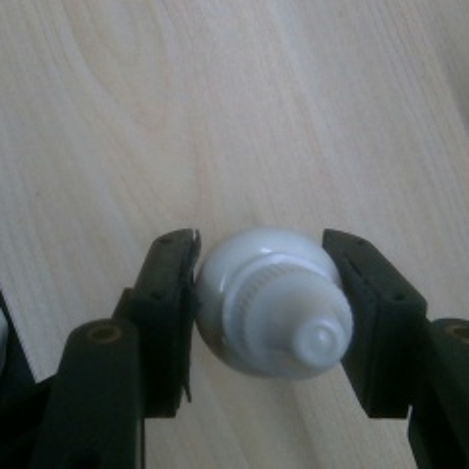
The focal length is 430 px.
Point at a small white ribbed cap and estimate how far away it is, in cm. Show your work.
Position in the image: (274, 301)
Endpoints: (223, 306), (352, 327)
Size in the image = √((352 - 223)² + (327 - 306)²) = 131 px
Physical size ≈ 2.3 cm
Distance from the camera = focal length · physical size / size in the image = 430 · 2.3 / 131 = 7.5 cm
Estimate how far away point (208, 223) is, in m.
0.133
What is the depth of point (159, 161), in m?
0.133
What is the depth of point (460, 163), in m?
0.137
